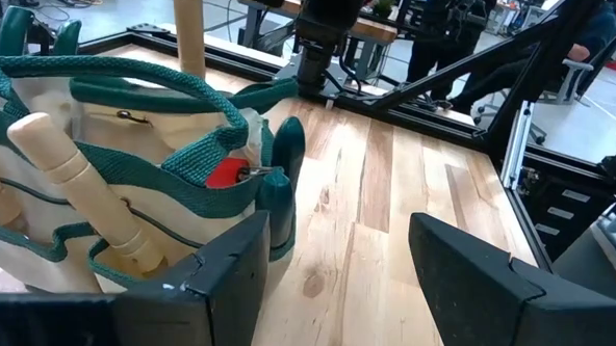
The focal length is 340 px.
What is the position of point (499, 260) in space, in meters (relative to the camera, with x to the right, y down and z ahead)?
(0.041, 0.019, 0.072)

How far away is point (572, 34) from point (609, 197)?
32.2 cm

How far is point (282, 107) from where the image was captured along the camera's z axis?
59.5 cm

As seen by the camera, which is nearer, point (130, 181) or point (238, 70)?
point (130, 181)

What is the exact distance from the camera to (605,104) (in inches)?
148.25

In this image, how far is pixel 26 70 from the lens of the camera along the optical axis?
159 millimetres

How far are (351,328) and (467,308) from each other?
22.6cm

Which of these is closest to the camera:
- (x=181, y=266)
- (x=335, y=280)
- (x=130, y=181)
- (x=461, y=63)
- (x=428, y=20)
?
(x=181, y=266)

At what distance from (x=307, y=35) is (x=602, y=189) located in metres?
0.617

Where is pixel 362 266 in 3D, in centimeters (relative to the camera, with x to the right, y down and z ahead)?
(5.5, 9.4, 33.6)

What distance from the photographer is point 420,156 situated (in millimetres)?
565

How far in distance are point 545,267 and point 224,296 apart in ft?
1.509

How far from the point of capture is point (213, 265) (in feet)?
0.229

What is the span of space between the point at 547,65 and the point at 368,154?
32.8 centimetres

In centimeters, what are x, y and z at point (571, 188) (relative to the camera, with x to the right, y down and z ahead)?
(49.9, 3.0, 62.8)

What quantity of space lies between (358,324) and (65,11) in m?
4.211

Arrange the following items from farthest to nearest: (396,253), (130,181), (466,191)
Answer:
(466,191) → (396,253) → (130,181)

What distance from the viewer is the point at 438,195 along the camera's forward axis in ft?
1.571

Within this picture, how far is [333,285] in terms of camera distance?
309 millimetres

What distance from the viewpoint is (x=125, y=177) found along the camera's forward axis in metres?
0.156

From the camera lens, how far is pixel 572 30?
1.665 feet

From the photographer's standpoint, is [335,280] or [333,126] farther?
[333,126]

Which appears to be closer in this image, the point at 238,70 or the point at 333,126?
the point at 333,126
